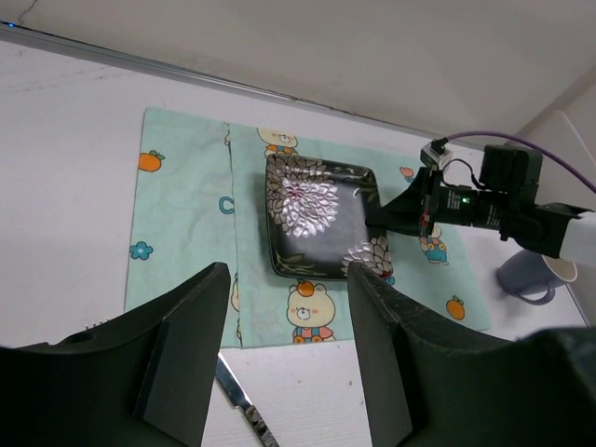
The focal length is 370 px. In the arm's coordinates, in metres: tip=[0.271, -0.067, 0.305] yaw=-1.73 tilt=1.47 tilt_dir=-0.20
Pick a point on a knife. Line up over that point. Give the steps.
Knife: at (228, 382)
Spot straight below the gripper: (185, 388)
Offset right in the picture ≈ 0.045 m
Offset up in the picture ≈ 0.009 m
Picture right, in the arm's axes = (cos(yaw), sin(yaw)) = (cos(-1.73), sin(-1.73)) = (-0.159, -0.987)
Picture up, in the arm's axes = (-sin(yaw), cos(yaw)) = (0.987, -0.159)
Move = offset right · picture right + offset up · picture up = 0.045 · (-0.159, -0.987) + 0.009 · (0.987, -0.159) = (0.002, -0.046) m
Target = tip + move = (0.271, -0.067) + (0.002, -0.046) = (0.273, -0.113) m
Distance to move = √(0.002² + (-0.046)²) = 0.046 m
Lined up before the move (within 0.02 m)? 0.046 ≥ 0.02, so no
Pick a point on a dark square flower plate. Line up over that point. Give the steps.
Dark square flower plate: at (319, 199)
Spot straight below the gripper: (185, 388)
Offset right in the picture ≈ 0.162 m
Offset up in the picture ≈ 0.290 m
Picture right, in the arm's axes = (cos(yaw), sin(yaw)) = (cos(-1.73), sin(-1.73)) = (-0.159, -0.987)
Picture up, in the arm's axes = (-sin(yaw), cos(yaw)) = (0.987, -0.159)
Move = offset right · picture right + offset up · picture up = 0.162 · (-0.159, -0.987) + 0.290 · (0.987, -0.159) = (0.260, -0.206) m
Target = tip + move = (0.271, -0.067) + (0.260, -0.206) = (0.531, -0.273) m
Distance to move = √(0.260² + (-0.206)²) = 0.332 m
Lined up before the move (within 0.02 m)? 0.332 ≥ 0.02, so no
